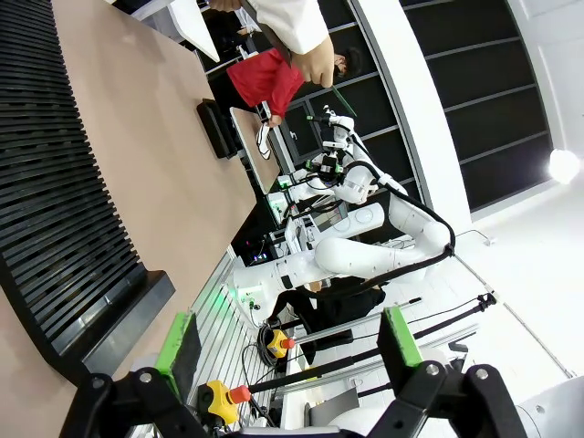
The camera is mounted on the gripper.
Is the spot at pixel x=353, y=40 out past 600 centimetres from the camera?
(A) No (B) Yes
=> (A) No
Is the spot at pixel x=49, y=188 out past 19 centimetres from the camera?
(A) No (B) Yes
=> (B) Yes
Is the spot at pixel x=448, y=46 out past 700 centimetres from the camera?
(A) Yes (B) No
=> (B) No
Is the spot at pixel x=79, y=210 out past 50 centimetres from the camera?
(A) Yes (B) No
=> (B) No
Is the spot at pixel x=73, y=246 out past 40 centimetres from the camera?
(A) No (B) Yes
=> (A) No
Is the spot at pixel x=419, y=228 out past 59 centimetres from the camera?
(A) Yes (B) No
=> (A) Yes
